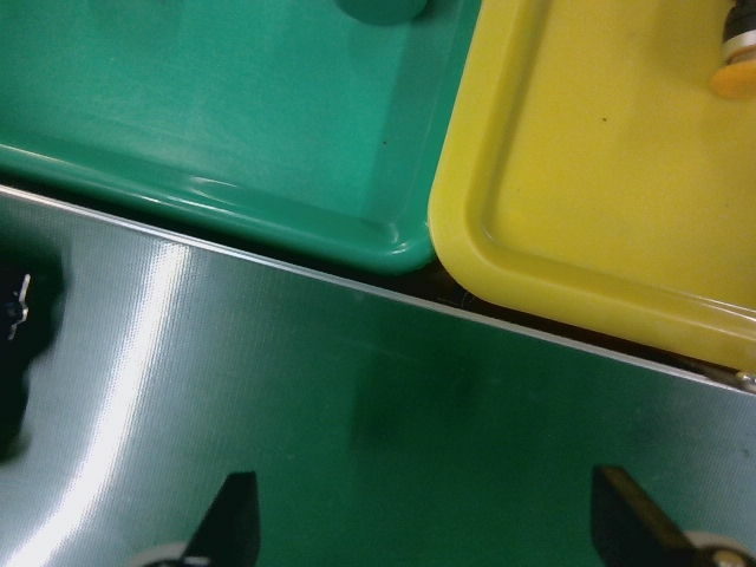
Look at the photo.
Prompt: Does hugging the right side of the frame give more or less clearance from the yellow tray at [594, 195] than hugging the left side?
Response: less

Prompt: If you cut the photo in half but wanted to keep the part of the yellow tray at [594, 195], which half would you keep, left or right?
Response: right

